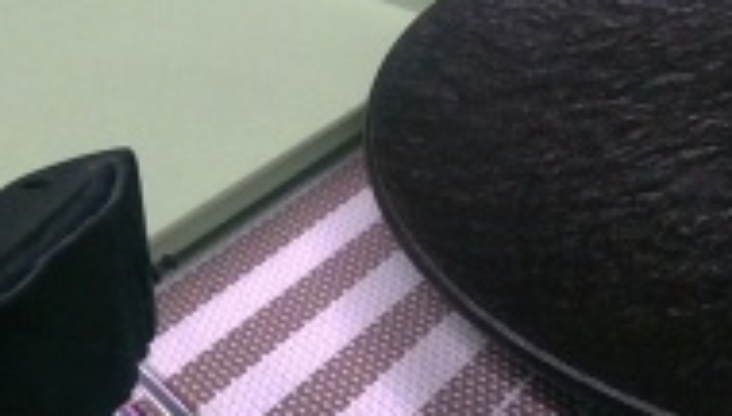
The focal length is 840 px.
In this picture, how far from the camera is point x=626, y=356? In millimeters, please. Leave out the unit.
Answer:
138
Could you estimate how far point x=487, y=28 is from the camera? In millimeters, please. Leave out the unit.
Answer:
231
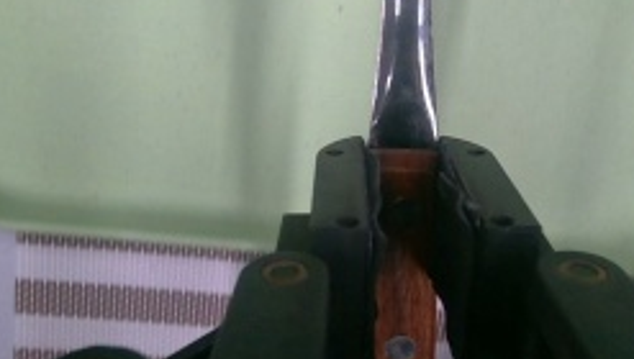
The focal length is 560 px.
In this picture, how far from the camera is the tray seen at x=65, y=34? In millimeters, please. Leave out the unit.
Answer:
157
Could you estimate how far point x=329, y=26 is from the camera? In millimeters, please. Leave out the unit.
Answer:
158
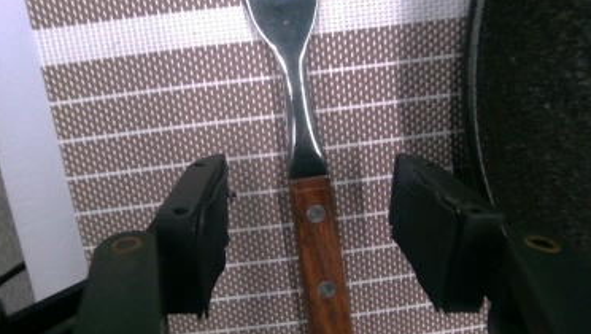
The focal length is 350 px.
In this picture, how far from the camera is the black plate seen at x=555, y=112? In millimeters, please. Leave out the unit.
Answer:
109
Could you estimate how far the striped brown placemat seen at x=142, y=128 is from the camera? In millimeters, please. Leave out the unit.
Answer:
112
